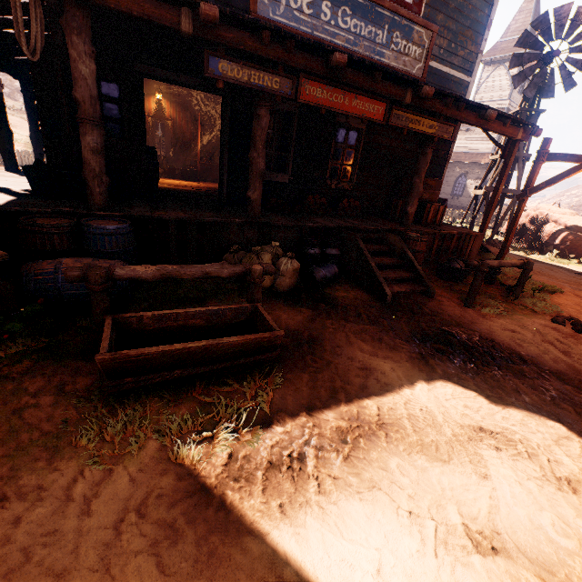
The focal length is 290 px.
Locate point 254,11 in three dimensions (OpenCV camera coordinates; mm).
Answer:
(-515, -3908, 4066)

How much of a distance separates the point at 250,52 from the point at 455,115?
455 cm

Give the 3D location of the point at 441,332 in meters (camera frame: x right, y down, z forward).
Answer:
(2.30, 0.63, 4.44)

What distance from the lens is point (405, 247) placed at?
6.18 metres

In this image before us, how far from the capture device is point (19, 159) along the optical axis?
18.4m

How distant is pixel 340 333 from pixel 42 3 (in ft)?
25.5

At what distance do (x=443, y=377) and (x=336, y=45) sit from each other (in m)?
5.24

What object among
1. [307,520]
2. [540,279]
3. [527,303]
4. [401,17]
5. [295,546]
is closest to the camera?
[295,546]

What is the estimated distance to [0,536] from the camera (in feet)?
4.99

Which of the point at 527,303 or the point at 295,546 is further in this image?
the point at 527,303

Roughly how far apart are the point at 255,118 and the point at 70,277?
12.5 ft

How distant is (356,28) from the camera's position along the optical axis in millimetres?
4746

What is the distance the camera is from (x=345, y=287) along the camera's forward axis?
5.68 m

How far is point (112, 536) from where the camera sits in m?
1.58

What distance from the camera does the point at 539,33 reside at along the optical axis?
1031cm

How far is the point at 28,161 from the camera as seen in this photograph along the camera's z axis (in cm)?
1850

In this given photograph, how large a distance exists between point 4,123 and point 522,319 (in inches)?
470

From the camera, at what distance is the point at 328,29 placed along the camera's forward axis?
4.58 m

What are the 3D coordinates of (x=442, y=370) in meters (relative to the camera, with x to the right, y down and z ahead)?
(1.81, 0.95, 3.47)

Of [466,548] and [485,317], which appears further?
[485,317]

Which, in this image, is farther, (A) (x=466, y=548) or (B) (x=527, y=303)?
(B) (x=527, y=303)

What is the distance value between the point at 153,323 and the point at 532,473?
137 inches

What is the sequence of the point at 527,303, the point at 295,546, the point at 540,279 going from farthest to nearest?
the point at 540,279, the point at 527,303, the point at 295,546
